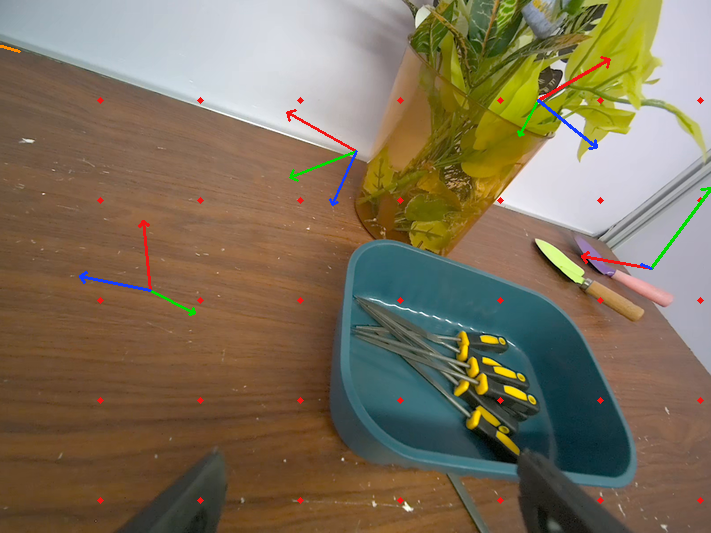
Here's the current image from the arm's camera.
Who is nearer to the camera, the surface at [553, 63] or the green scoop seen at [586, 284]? The surface at [553, 63].
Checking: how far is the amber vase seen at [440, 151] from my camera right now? 296 millimeters.
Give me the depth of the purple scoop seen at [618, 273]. 571 millimeters.
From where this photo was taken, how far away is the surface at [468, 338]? 294 millimeters.
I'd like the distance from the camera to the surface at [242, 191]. 329 millimeters.
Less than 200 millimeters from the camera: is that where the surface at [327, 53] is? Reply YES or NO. NO.
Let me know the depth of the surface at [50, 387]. 172 millimeters.
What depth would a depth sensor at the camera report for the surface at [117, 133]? 318 millimeters.
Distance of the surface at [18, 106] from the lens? 294 millimeters.
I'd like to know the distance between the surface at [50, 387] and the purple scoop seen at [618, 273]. 802 millimeters.
